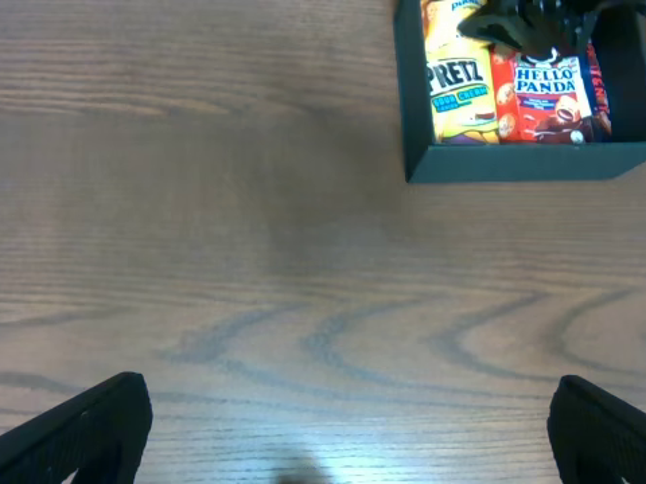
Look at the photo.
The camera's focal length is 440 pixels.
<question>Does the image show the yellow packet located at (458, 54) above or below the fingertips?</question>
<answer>Above.</answer>
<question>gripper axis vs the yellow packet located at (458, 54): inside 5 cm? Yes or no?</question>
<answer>No.</answer>
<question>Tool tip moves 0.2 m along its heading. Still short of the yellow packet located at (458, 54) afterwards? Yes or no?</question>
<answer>Yes.</answer>
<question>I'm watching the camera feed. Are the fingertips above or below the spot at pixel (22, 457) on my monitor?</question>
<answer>Above.</answer>
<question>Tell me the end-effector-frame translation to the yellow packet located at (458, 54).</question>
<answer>Right by 10.4 cm, then up by 5.1 cm, then forward by 36.7 cm.</answer>
